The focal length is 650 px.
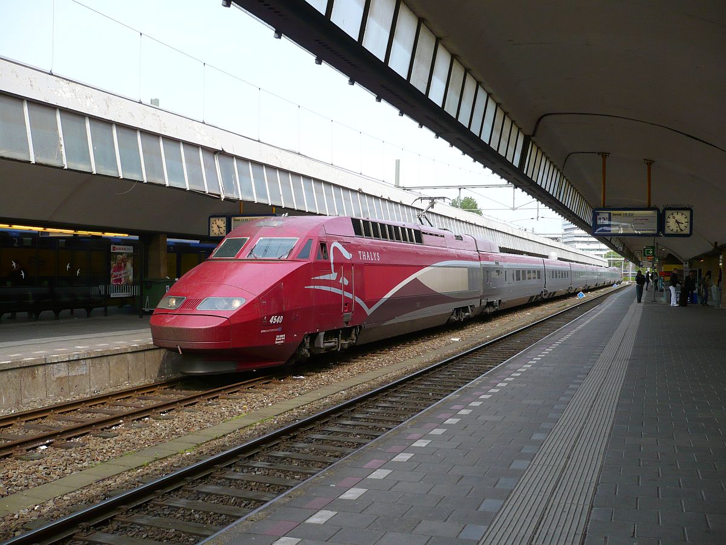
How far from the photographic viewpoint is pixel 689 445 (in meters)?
6.86

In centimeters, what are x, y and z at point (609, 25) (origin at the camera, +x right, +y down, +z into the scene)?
(326, -327, 860)

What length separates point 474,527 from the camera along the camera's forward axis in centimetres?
465

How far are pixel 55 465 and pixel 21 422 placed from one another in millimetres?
2394

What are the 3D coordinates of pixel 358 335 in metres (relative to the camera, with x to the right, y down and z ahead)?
(-0.10, 1.44, 14.83)

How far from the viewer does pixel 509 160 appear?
1731 centimetres

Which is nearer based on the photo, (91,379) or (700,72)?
(700,72)

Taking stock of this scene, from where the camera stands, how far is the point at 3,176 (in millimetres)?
14922

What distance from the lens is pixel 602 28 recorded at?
28.9 ft

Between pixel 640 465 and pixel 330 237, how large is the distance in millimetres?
8301

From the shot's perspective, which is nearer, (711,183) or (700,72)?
(700,72)

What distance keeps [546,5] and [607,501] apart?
610 cm

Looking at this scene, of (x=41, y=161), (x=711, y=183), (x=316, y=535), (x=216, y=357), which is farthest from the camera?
(x=711, y=183)

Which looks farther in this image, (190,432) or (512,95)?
(512,95)

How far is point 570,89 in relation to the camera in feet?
40.5

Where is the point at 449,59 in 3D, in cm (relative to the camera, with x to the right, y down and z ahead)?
(151, -375, 1142)

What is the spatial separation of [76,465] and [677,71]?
9631mm

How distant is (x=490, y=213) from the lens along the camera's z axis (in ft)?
187

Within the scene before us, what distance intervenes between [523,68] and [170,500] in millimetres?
9197

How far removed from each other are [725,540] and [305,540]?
282 centimetres

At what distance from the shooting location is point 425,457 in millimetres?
6547

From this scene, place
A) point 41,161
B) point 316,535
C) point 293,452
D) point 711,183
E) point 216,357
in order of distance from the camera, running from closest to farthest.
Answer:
1. point 316,535
2. point 293,452
3. point 216,357
4. point 41,161
5. point 711,183

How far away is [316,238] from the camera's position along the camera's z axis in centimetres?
1267
